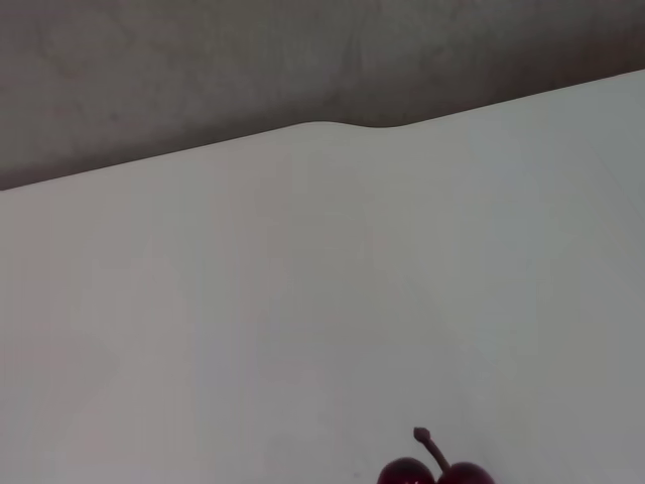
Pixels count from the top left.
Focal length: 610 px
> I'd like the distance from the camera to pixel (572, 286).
around 0.378 meters
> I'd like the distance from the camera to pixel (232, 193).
around 0.450 meters
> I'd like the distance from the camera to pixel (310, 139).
around 0.476 meters
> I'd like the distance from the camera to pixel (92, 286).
around 0.413 meters
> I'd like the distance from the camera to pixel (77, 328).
around 0.395 meters
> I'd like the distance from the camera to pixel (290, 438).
around 0.341 meters
